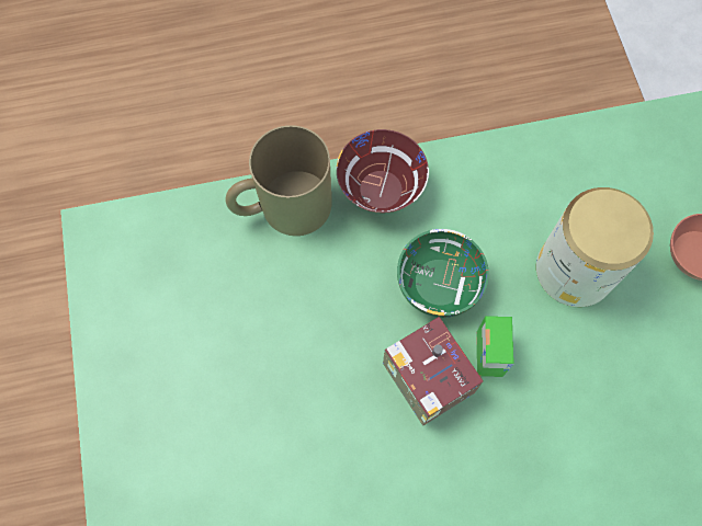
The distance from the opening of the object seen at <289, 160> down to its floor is 85 millimetres.
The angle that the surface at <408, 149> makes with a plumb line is 25°.
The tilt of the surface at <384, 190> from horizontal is 0°.
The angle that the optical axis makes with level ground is 70°.
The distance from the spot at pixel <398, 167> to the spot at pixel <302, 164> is 94 millimetres.
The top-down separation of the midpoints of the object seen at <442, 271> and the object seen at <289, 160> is 160 millimetres.
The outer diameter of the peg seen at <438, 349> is 8 millimetres.
